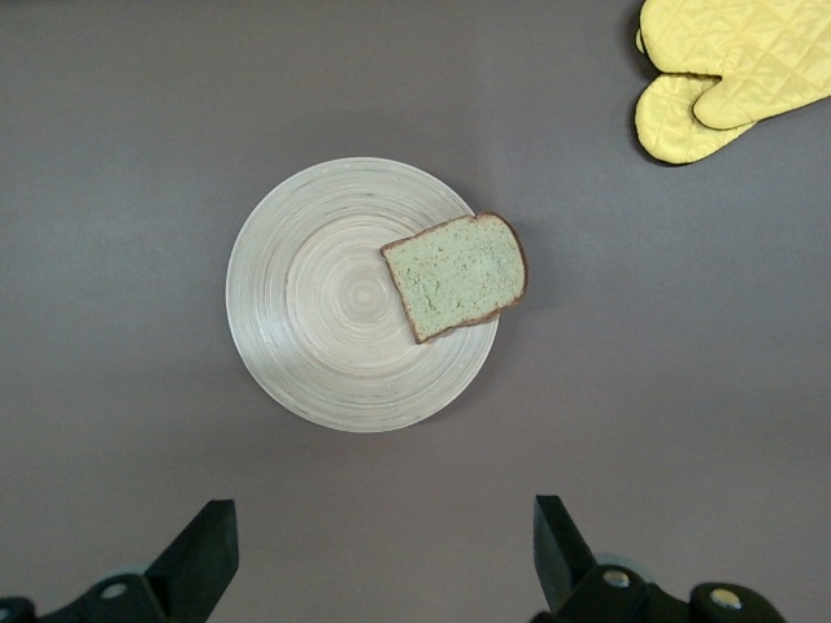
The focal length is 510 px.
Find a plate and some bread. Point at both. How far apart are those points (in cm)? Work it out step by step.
Plate: pixel (321, 334), depth ≈ 58.2 cm
Bread: pixel (460, 271), depth ≈ 52.7 cm
Gap across the image ≈ 17.0 cm
Depth gap = 58.2 − 52.7 = 5.5 cm
Total distance = √(gap across the image² + depth gap²) = √(17.0² + 5.5²) = 17.9 cm
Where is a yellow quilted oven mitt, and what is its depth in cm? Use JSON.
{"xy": [766, 48], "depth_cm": 52.0}
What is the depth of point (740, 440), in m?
0.575
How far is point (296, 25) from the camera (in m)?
0.560
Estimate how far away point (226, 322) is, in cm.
59.8
